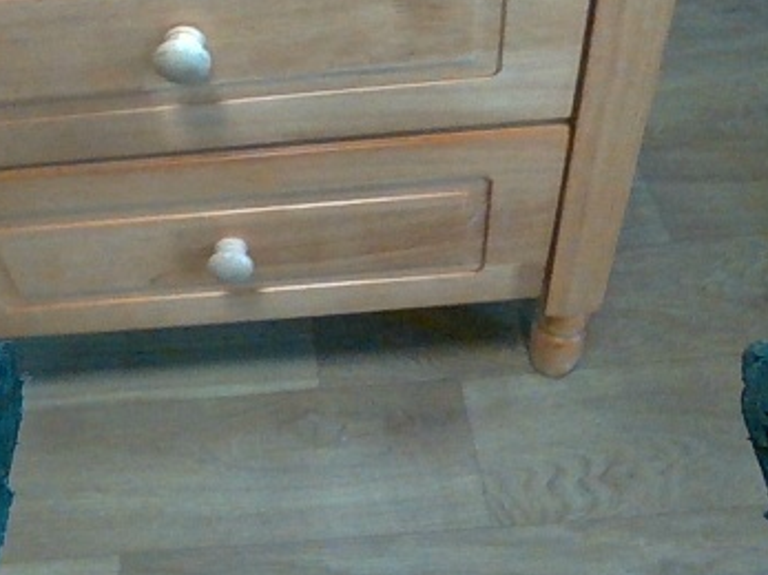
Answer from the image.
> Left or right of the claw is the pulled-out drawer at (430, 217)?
Right.
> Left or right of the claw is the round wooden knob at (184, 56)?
Left.
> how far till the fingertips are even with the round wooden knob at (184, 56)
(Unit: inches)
11.2 inches.
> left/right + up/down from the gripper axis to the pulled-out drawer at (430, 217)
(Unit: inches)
Right 2.7 inches, down 7.9 inches.
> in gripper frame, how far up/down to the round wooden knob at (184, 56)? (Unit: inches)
Down 3.3 inches.
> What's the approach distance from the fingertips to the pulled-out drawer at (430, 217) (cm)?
33.7 centimeters.
